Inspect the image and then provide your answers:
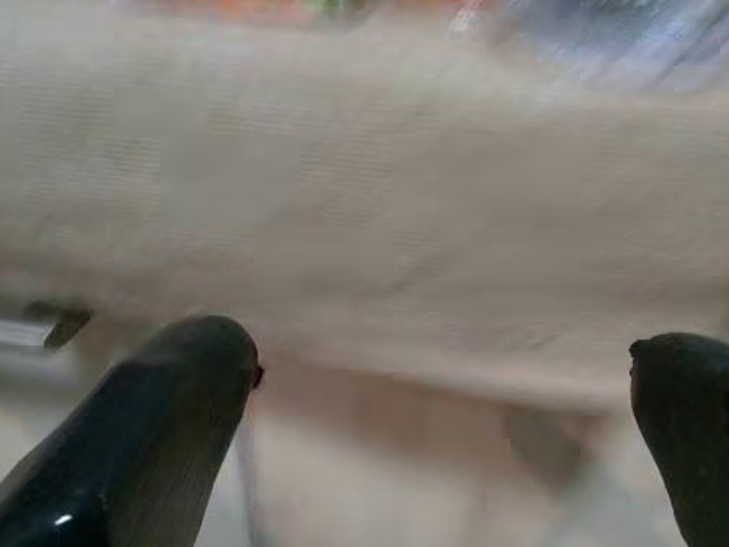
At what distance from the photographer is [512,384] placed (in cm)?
16.5

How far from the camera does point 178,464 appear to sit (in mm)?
73

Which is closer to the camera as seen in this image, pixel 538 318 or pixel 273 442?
pixel 538 318

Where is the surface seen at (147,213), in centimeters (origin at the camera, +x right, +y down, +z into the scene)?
(-5.6, -1.5, 15.7)

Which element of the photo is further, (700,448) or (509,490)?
(509,490)

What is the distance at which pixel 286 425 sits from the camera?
0.757 feet

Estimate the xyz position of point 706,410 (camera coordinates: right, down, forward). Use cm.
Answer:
(4.5, 1.8, 7.6)

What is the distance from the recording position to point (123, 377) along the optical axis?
0.073 m

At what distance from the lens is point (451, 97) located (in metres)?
0.128

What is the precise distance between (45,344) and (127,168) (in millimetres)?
98

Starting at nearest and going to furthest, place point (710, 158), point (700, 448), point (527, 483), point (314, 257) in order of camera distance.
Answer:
point (700, 448) → point (710, 158) → point (314, 257) → point (527, 483)

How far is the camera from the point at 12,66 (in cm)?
14.8

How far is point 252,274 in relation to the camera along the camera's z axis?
15.9cm

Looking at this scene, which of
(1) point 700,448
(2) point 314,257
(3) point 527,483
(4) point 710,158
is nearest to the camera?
(1) point 700,448

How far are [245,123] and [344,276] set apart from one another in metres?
0.044

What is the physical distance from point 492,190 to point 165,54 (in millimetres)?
82

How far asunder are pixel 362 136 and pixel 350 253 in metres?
0.030

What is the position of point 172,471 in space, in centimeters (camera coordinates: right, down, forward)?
(-2.3, 2.4, 7.1)

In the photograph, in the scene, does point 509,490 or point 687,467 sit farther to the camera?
point 509,490

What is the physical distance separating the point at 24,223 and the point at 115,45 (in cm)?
5.9

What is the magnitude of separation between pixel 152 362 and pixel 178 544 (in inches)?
0.93

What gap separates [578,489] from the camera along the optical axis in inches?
8.57

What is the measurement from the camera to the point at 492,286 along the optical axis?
14.5 cm
